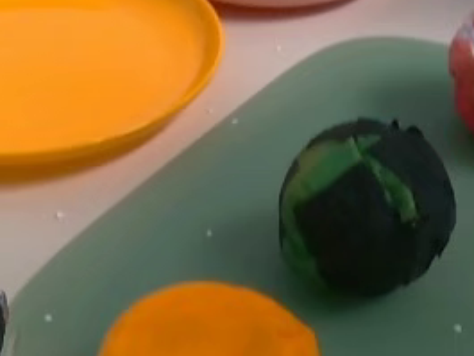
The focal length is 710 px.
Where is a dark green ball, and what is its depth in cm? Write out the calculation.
Position in the image: (367, 206)
Opposite edges: (279, 207), (455, 207)
Apparent span = 455 - 279 = 176 px
Physical span ≈ 5.6 cm
Depth = focal length × physical span / apparent span = 710 × 5.6 / 176 = 22.6 cm
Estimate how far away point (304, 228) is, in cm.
23.1
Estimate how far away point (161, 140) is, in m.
0.325
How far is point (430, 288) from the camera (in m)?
0.258
